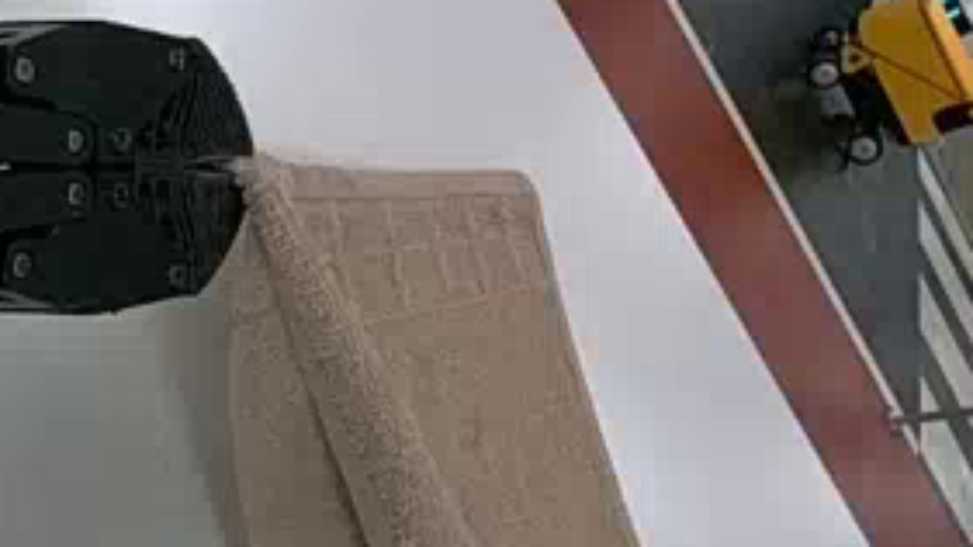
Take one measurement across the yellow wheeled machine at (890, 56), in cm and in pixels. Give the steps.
Actual size ~ 79.2 cm
Endpoints: (871, 9), (927, 143)
Size in pixels = sqrt((927 - 871)**2 + (143 - 9)**2) = 145 px
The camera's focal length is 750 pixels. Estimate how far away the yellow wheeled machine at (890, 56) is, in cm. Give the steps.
Depth = focal length * actual size / size in pixels = 750 * 79.2 / 145 = 409.7 cm
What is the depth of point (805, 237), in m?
3.42
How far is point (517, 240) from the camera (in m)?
0.42
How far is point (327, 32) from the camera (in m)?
0.38
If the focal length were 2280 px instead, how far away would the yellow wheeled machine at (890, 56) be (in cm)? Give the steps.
Depth = focal length * actual size / size in pixels = 2280 * 79.2 / 145 = 1245.4 cm
